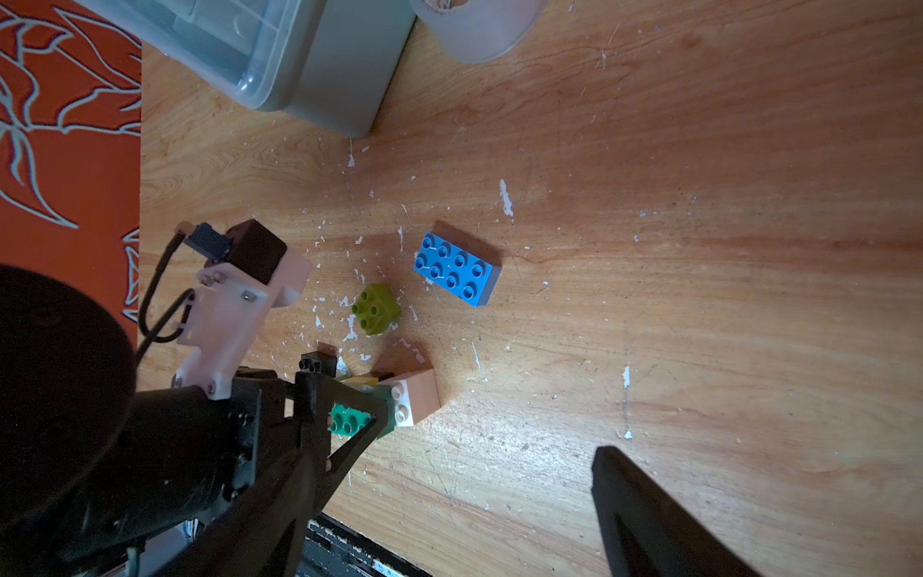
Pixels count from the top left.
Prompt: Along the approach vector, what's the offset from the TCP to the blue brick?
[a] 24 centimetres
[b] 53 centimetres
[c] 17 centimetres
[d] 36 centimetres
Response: [c] 17 centimetres

